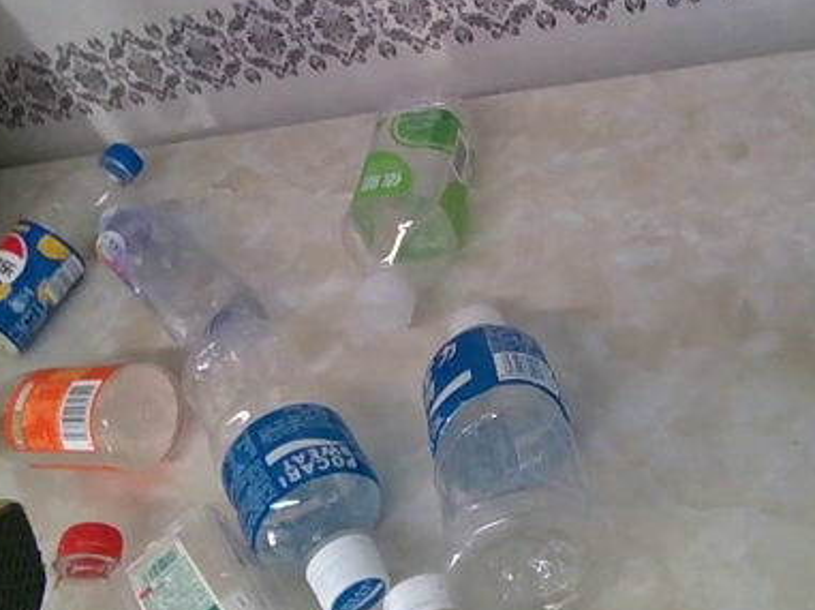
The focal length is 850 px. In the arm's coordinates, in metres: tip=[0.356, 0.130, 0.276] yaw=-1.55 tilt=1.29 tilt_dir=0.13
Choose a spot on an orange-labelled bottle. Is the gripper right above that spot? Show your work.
Orange-labelled bottle: pixel (73, 414)
Going straight down, the gripper lands: below the picture
Gap right in the picture ≈ -0.288 m
Gap up in the picture ≈ 0.212 m
Picture right, in the arm's axes = (cos(yaw), sin(yaw)) = (cos(-1.55), sin(-1.55)) = (0.021, -1.000)
Picture up, in the arm's axes = (-sin(yaw), cos(yaw)) = (1.000, 0.021)
Move = gap right × picture right + gap up × picture up = -0.288 × (0.021, -1.000) + 0.212 × (1.000, 0.021) = (0.206, 0.292) m
Goal = tip + move = (0.356, 0.130) + (0.206, 0.292) = (0.562, 0.422) m
Distance to move = √(0.206² + 0.292²) = 0.357 m
Lined up (within 0.02 m)? 0.357 ≥ 0.02, so no
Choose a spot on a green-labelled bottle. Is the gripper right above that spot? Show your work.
Green-labelled bottle: pixel (409, 183)
Going straight down, the gripper lands: below the picture
Gap right in the picture ≈ -0.098 m
Gap up in the picture ≈ 0.319 m
Picture right, in the arm's axes = (cos(yaw), sin(yaw)) = (cos(-1.55), sin(-1.55)) = (0.021, -1.000)
Picture up, in the arm's axes = (-sin(yaw), cos(yaw)) = (1.000, 0.021)
Move = gap right × picture right + gap up × picture up = -0.098 × (0.021, -1.000) + 0.319 × (1.000, 0.021) = (0.317, 0.105) m
Goal = tip + move = (0.356, 0.130) + (0.317, 0.105) = (0.673, 0.235) m
Distance to move = √(0.317² + 0.105²) = 0.334 m
Lined up (within 0.02 m)? 0.334 ≥ 0.02, so no
